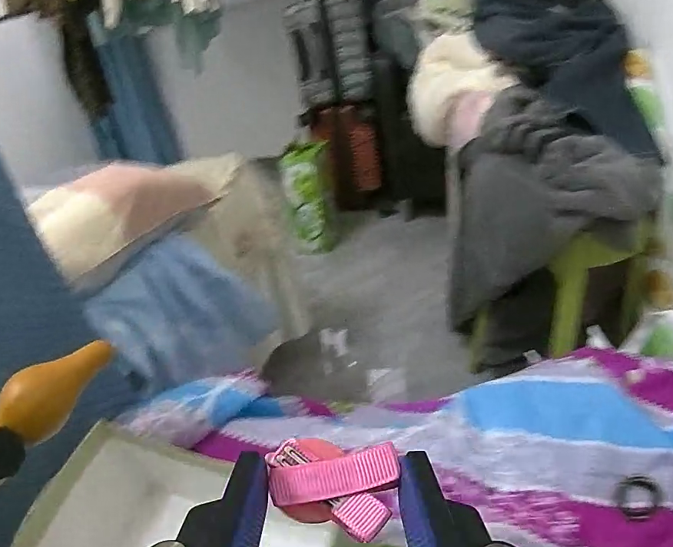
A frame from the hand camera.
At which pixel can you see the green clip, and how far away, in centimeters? I don't see a green clip.
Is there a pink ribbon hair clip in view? Yes.
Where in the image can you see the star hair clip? I can't answer that: there isn't a star hair clip in the photo.
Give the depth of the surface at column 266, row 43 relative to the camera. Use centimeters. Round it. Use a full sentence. The z-distance from the camera to the surface at column 266, row 43 is 212 cm.
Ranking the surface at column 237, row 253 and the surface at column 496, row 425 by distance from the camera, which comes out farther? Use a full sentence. Of the surface at column 237, row 253 and the surface at column 496, row 425, the more remote from the camera is the surface at column 237, row 253.
